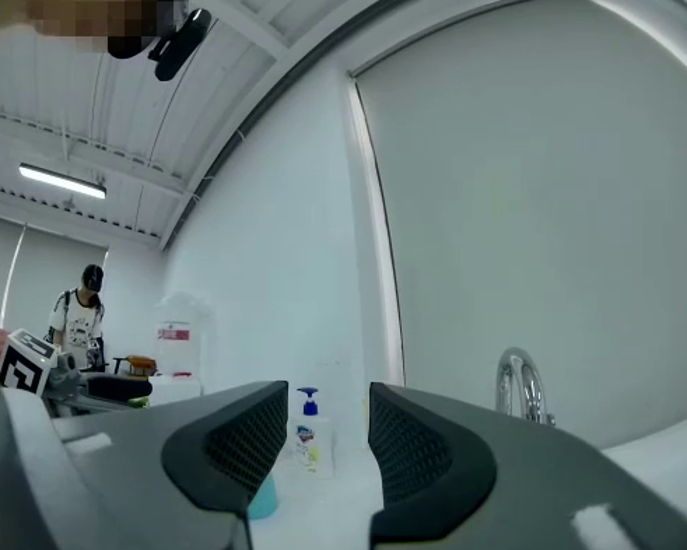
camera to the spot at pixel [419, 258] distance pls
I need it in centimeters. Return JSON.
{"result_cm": 57.5}
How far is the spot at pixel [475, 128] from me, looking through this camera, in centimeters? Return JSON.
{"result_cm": 54.2}
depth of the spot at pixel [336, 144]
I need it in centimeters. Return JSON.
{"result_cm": 68.2}
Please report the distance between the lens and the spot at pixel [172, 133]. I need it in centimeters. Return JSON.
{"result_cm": 144.6}
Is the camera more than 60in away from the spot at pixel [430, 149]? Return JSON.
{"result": false}
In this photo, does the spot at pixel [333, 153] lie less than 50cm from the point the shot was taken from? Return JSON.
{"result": false}
